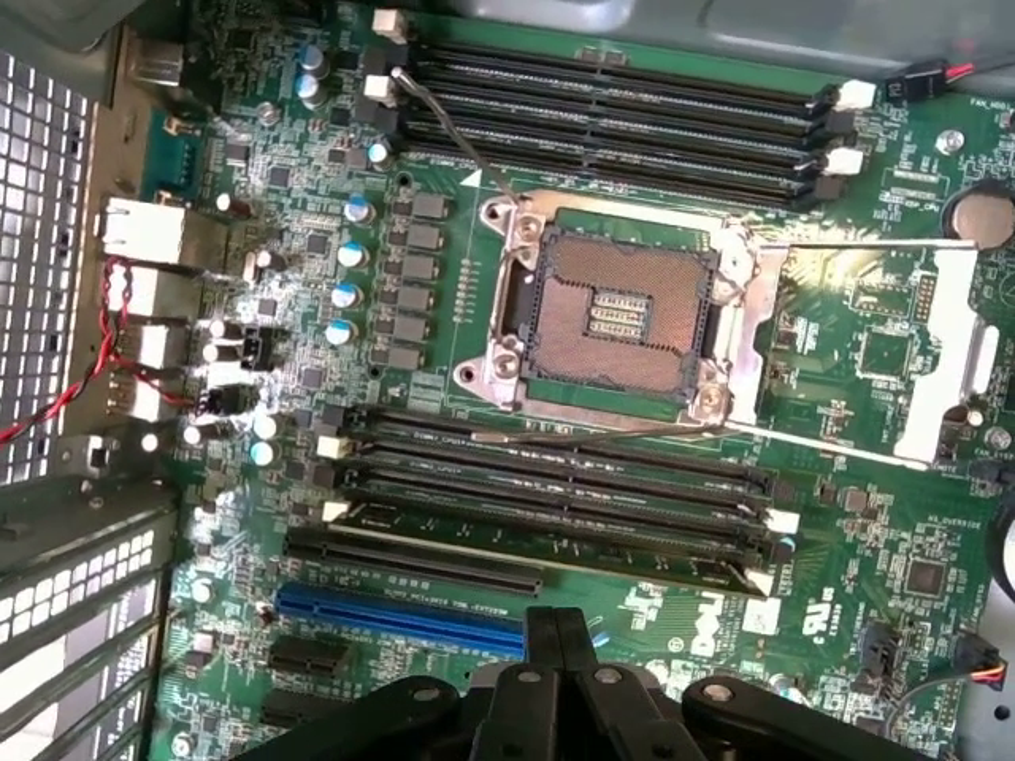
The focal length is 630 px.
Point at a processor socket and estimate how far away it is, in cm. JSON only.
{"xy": [619, 309], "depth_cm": 21.4}
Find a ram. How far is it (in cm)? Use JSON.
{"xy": [555, 538], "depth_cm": 21.0}
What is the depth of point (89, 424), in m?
0.197
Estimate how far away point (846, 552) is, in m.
0.215
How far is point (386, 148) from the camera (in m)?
0.208
